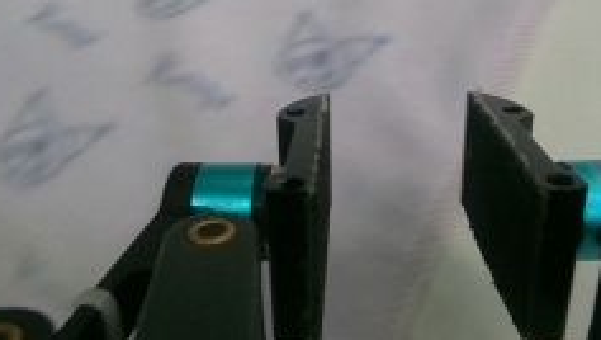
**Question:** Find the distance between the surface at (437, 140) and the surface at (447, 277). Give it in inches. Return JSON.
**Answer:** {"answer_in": 1.3}

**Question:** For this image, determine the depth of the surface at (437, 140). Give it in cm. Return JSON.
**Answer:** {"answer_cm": 13.4}

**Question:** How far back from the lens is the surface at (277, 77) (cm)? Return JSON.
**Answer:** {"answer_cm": 15.1}

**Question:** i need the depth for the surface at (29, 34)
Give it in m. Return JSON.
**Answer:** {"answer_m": 0.175}

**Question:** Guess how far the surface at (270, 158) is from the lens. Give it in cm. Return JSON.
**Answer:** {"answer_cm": 13.7}

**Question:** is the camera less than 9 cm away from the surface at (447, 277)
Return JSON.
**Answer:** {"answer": false}

